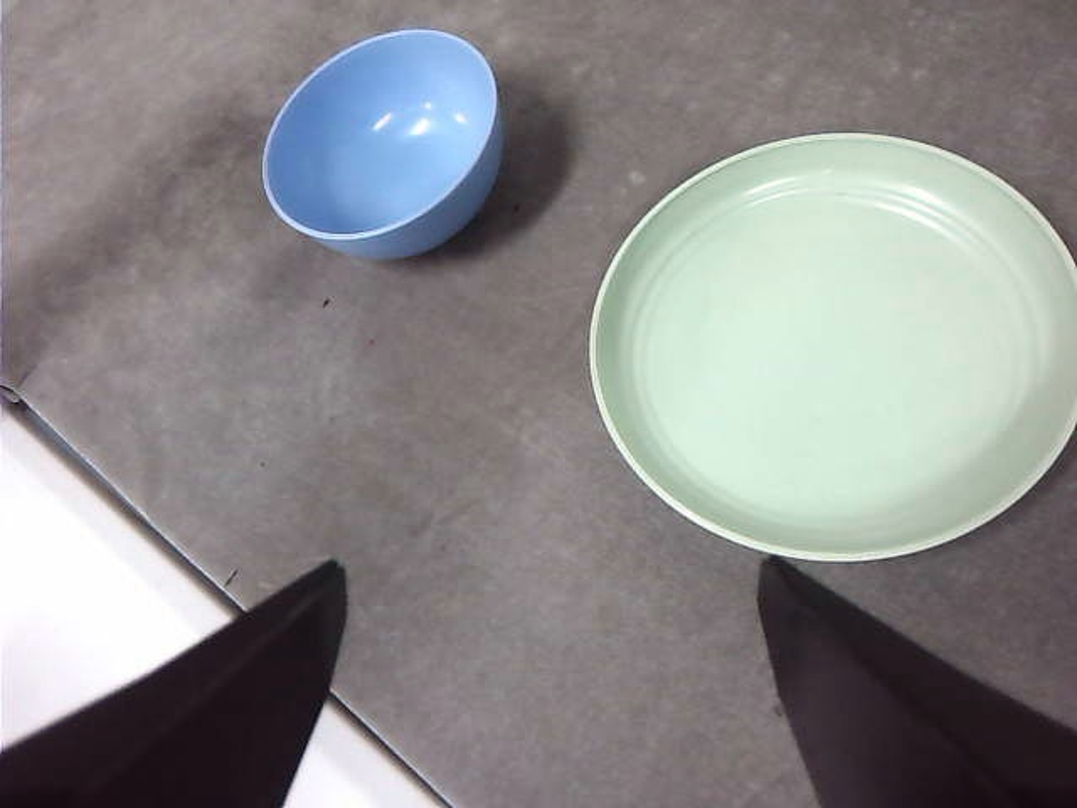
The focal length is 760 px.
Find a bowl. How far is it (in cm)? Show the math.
Location: (382, 147)
Endpoints: (266, 144), (500, 144)
Span in the image = 500 - 266 = 234 px
Actual span ≈ 13.0 cm
Distance from the camera = focal length * actual span / span in the image = 760 * 13.0 / 234 = 42.2 cm
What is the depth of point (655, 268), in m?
0.370
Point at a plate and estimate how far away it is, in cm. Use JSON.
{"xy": [835, 324], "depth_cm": 34.2}
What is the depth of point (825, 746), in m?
0.099
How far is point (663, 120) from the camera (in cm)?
41.9
